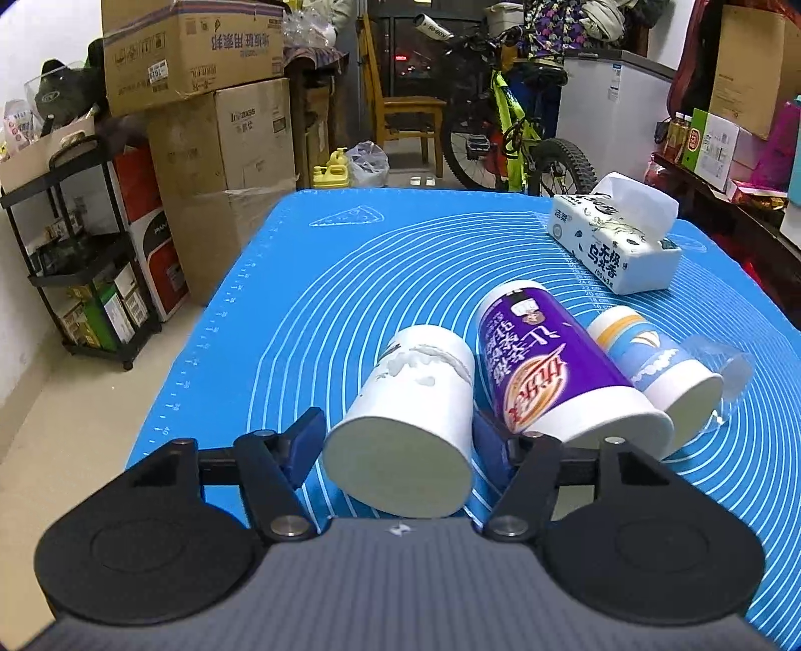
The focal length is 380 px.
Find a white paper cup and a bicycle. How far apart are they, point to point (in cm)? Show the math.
White paper cup: pixel (399, 450), depth: about 12.4 cm
Bicycle: pixel (493, 145), depth: about 108.5 cm
Offset in the image plane: about 69.6 cm
Depth offset = 108.5 - 12.4 = 96.1 cm
Distance = sqrt(offset in the image plane^2 + depth offset^2) = sqrt(69.6^2 + 96.1^2) = 118.7 cm
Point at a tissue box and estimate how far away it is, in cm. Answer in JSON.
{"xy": [593, 231], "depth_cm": 31.6}
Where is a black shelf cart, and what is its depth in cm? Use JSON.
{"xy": [112, 247], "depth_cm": 71.2}
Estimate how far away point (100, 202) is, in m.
0.687
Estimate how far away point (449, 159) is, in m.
1.653
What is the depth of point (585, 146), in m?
1.351
